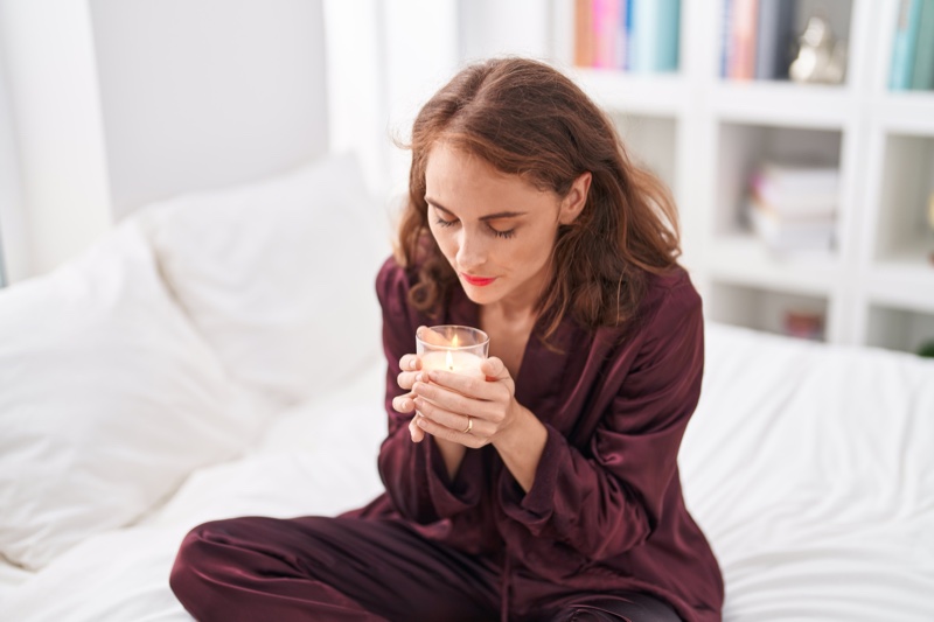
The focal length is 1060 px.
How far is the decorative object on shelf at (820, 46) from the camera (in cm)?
268.6
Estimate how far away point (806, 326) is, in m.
2.947
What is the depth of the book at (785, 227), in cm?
275.0
